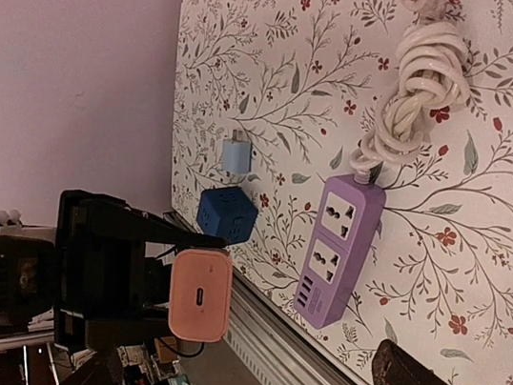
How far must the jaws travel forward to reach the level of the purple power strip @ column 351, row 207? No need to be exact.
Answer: Close to 17 centimeters.
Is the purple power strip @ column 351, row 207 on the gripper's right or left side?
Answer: Right, as far as I can tell.
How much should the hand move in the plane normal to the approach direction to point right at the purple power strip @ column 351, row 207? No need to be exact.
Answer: It's 9 centimeters right and 3 centimeters down.
